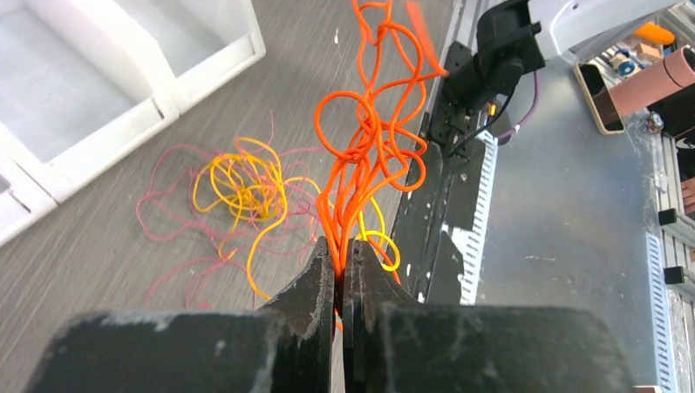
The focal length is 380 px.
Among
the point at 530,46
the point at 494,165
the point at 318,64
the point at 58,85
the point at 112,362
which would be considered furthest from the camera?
the point at 494,165

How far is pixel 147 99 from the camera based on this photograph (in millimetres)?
323

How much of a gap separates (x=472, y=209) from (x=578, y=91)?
1.361ft

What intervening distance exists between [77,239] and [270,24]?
0.315 m

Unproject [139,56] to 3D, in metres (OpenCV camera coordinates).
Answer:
(-0.165, -0.112, 0.300)

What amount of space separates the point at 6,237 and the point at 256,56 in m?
0.264

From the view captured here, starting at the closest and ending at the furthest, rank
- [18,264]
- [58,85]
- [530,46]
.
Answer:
[18,264], [58,85], [530,46]

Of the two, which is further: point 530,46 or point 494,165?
point 494,165

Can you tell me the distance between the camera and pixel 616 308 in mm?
546

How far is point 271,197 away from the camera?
38.5 centimetres

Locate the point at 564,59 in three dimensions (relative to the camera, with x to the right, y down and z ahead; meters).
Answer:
(0.426, -0.269, 0.729)

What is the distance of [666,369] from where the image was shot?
54.6 centimetres

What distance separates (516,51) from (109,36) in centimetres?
40.8

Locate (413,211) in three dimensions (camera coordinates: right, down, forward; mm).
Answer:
(80, 18, 455)

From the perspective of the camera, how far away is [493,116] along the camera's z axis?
582 millimetres

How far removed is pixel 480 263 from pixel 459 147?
156 millimetres

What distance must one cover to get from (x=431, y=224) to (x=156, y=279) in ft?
0.987

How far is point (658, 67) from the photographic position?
660 millimetres

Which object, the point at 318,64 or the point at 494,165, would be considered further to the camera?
the point at 494,165

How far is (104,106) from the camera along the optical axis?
346mm

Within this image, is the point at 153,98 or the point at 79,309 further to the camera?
the point at 153,98

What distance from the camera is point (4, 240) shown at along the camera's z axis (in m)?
0.264

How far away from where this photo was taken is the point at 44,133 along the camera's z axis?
0.318m
